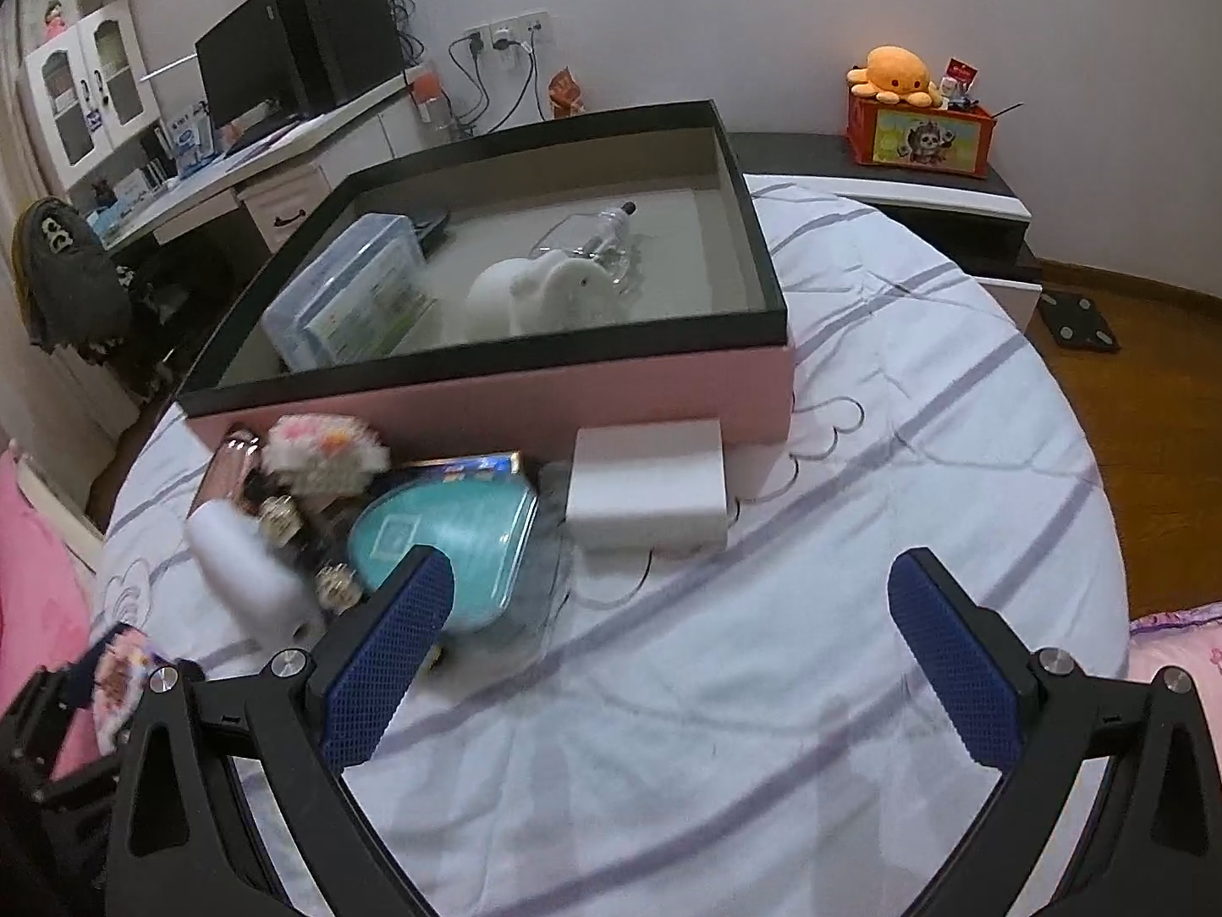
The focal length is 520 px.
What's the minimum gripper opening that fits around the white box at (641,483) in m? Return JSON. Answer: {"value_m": 0.048}
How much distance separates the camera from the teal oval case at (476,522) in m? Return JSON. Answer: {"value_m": 0.147}
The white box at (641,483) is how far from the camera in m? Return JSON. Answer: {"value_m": 0.161}
